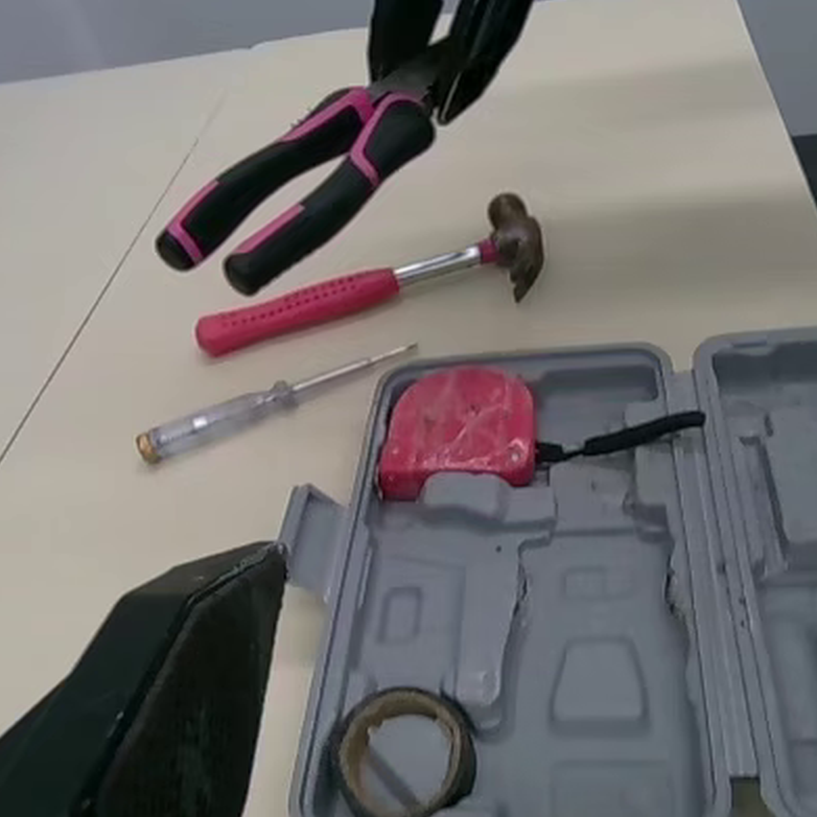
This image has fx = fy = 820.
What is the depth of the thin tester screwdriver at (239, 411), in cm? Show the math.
Actual size ≈ 13.1 cm
Opposite edges: (138, 452), (414, 343)
Apparent size = √((414 − 138)² + (452 − 343)²) = 297 px
Depth = focal length × actual size / apparent size = 820 × 13.1 / 297 = 36.2 cm
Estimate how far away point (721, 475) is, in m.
0.28
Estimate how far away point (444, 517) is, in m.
0.29
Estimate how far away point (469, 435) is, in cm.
30.7
